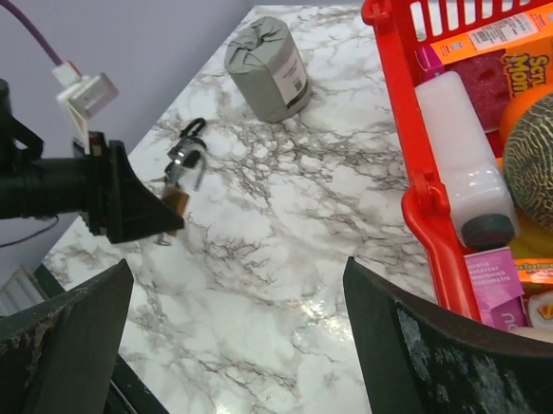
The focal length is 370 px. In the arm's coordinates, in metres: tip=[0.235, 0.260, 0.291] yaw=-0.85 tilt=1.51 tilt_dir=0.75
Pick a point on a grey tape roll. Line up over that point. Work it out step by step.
Grey tape roll: pixel (264, 65)
Spot straight below the gripper: (367, 399)
Gap right in the image ≈ -0.038 m
Gap up in the image ≈ 0.405 m
Image right, in the arm's axes = (cos(yaw), sin(yaw)) = (cos(-0.85), sin(-0.85)) = (0.660, -0.751)
Image up, in the arm's axes = (-sin(yaw), cos(yaw)) = (0.751, 0.660)
Move = gap right × image right + gap up × image up = -0.038 × (0.660, -0.751) + 0.405 × (0.751, 0.660) = (0.279, 0.296) m
Target = tip + move = (0.235, 0.260) + (0.279, 0.296) = (0.514, 0.556) m
Distance to move = √(0.279² + 0.296²) = 0.407 m
Lined up before the move (within 0.02 m)? 0.407 ≥ 0.02, so no
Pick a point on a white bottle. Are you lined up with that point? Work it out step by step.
White bottle: pixel (484, 217)
Spot straight below the gripper: (367, 399)
Gap right in the image ≈ 0.129 m
Gap up in the image ≈ 0.098 m
Image right, in the arm's axes = (cos(yaw), sin(yaw)) = (cos(-0.85), sin(-0.85)) = (0.660, -0.751)
Image up, in the arm's axes = (-sin(yaw), cos(yaw)) = (0.751, 0.660)
Move = gap right × image right + gap up × image up = 0.129 × (0.660, -0.751) + 0.098 × (0.751, 0.660) = (0.159, -0.032) m
Target = tip + move = (0.235, 0.260) + (0.159, -0.032) = (0.394, 0.228) m
Distance to move = √(0.159² + (-0.032)²) = 0.162 m
Lined up (within 0.02 m)? 0.162 ≥ 0.02, so no
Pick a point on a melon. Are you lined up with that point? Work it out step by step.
Melon: pixel (528, 147)
Spot straight below the gripper: (367, 399)
Gap right in the image ≈ 0.164 m
Gap up in the image ≈ 0.122 m
Image right, in the arm's axes = (cos(yaw), sin(yaw)) = (cos(-0.85), sin(-0.85)) = (0.660, -0.751)
Image up, in the arm's axes = (-sin(yaw), cos(yaw)) = (0.751, 0.660)
Move = gap right × image right + gap up × image up = 0.164 × (0.660, -0.751) + 0.122 × (0.751, 0.660) = (0.200, -0.043) m
Target = tip + move = (0.235, 0.260) + (0.200, -0.043) = (0.435, 0.217) m
Distance to move = √(0.200² + (-0.043)²) = 0.205 m
Lined up (within 0.02 m)? 0.205 ≥ 0.02, so no
